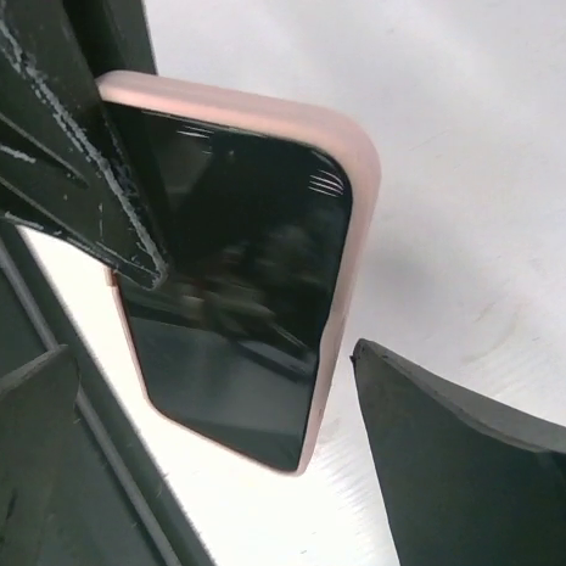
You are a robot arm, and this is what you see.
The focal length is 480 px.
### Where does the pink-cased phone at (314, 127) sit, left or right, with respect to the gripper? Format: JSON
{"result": "right"}

